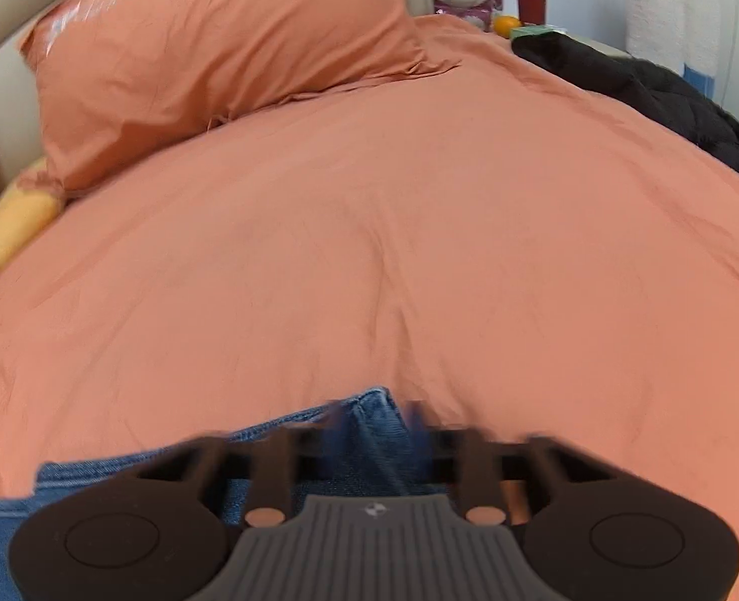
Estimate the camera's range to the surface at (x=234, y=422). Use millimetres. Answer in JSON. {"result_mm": 172}
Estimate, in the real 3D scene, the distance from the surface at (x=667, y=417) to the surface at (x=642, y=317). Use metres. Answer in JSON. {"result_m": 0.062}
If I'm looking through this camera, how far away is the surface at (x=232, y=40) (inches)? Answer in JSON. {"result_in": 14.9}
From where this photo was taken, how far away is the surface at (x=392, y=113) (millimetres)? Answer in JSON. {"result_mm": 364}
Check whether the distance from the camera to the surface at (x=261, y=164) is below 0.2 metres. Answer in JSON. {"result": false}
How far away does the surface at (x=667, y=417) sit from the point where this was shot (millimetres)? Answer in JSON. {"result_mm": 134}
